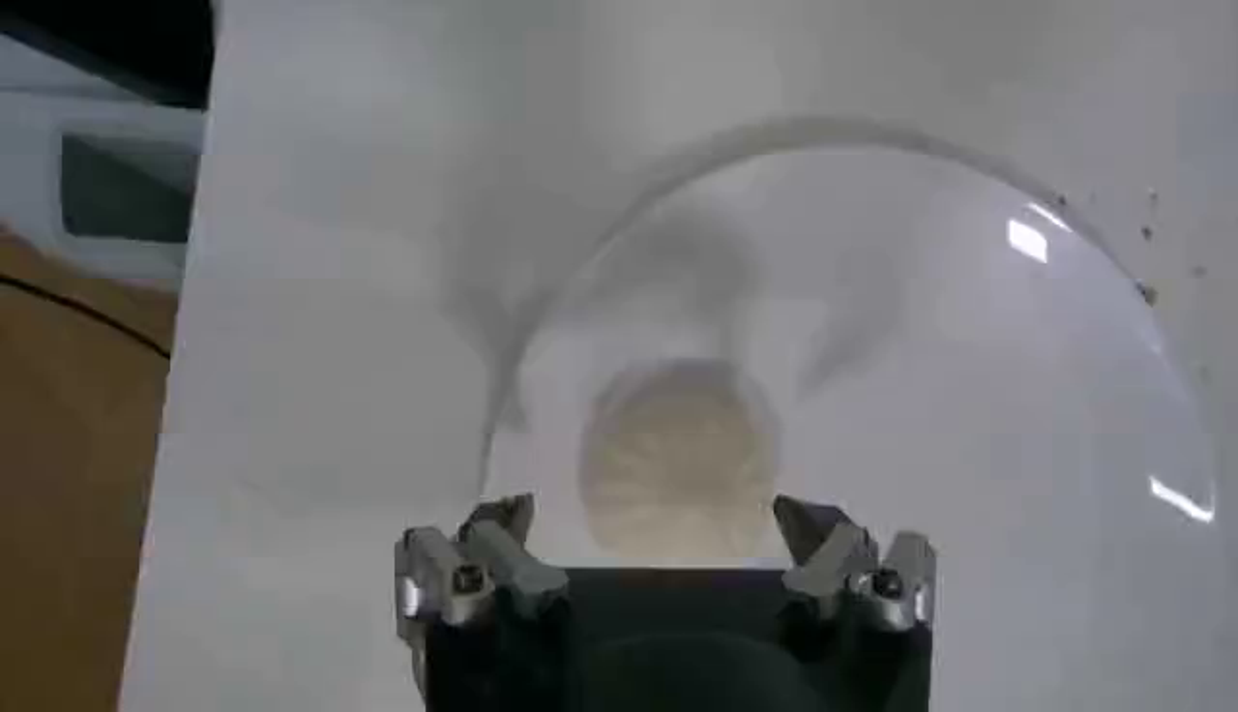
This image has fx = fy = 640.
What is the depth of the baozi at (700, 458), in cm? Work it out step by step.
True size: about 8.4 cm
Endpoints: (583, 458), (770, 458)
Size in the image = 770 - 583 = 187 px
Depth = focal length * true size / size in the image = 640 * 8.4 / 187 = 28.7 cm
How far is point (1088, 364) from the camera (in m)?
0.298
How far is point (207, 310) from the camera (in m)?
0.278
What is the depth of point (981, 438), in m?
0.298
